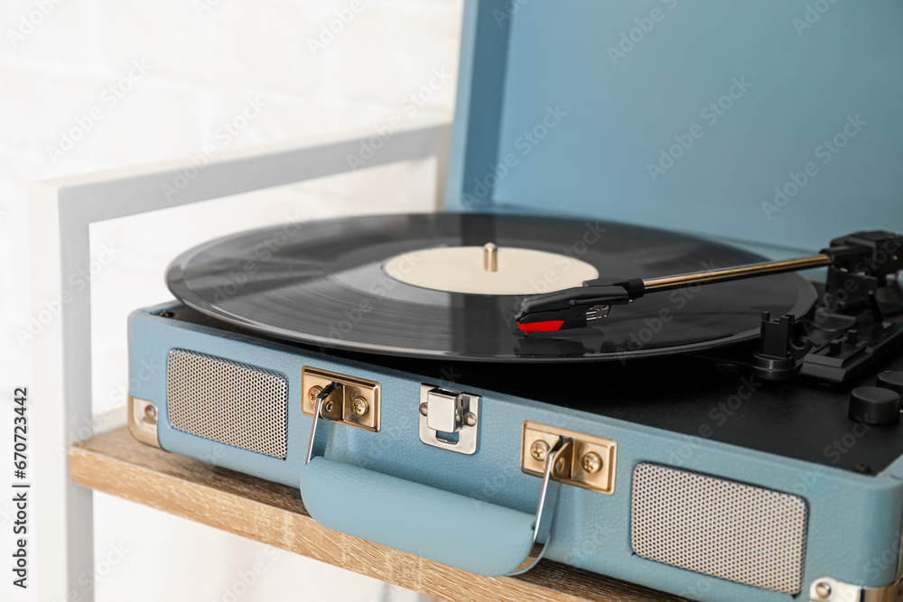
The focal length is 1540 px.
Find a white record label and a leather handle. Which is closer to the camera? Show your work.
White record label: at (482, 273), depth ≈ 73.4 cm
Leather handle: at (422, 519), depth ≈ 60.1 cm
Comparison: 60.1 < 73.4
Closer to the camera: leather handle
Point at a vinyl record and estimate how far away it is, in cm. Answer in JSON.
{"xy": [451, 259], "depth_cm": 75.4}
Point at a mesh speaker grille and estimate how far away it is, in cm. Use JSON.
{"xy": [719, 528], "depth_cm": 56.5}
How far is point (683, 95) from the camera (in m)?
0.847
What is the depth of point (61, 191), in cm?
70.2
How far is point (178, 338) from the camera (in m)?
0.667
